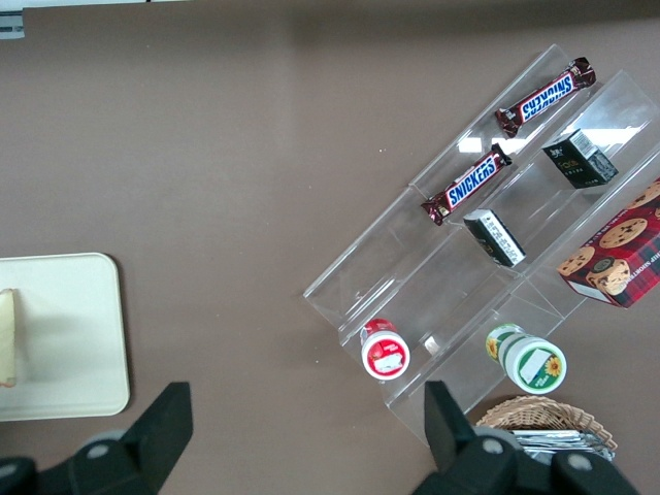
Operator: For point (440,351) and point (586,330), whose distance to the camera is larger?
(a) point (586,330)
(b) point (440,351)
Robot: (a)
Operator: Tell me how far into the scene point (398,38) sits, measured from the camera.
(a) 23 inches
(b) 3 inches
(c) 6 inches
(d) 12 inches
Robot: (a)
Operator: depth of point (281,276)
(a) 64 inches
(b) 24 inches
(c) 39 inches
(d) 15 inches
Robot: (b)
